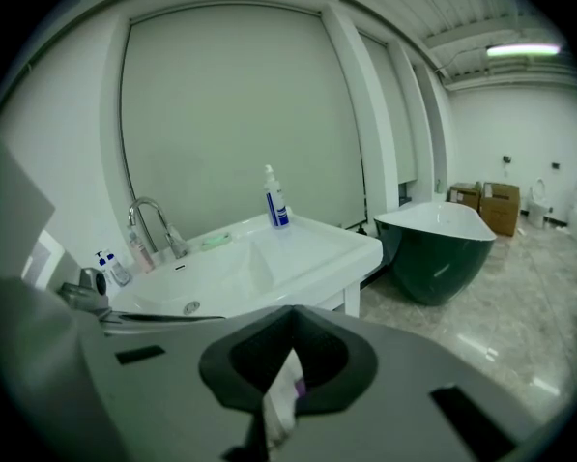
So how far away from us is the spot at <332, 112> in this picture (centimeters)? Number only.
84.0

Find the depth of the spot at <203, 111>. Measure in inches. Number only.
22.8

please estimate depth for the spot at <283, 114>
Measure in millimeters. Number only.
736

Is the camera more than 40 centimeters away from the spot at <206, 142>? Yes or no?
yes

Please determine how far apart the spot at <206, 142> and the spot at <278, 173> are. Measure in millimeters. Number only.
429

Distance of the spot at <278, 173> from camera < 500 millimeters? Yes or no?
no

